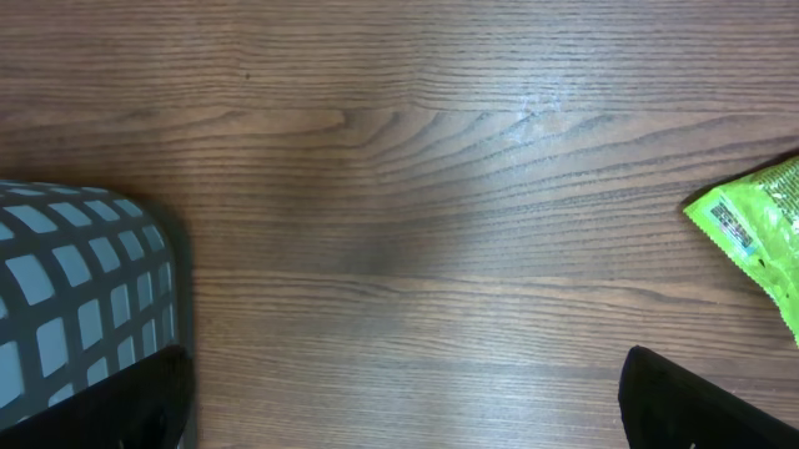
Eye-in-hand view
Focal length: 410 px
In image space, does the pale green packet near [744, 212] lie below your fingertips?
no

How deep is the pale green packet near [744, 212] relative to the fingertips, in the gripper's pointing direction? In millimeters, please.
166 millimeters

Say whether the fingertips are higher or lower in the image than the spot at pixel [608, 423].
higher

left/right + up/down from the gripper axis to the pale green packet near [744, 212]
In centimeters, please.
22.2 centimeters to the right, 3.4 centimeters down

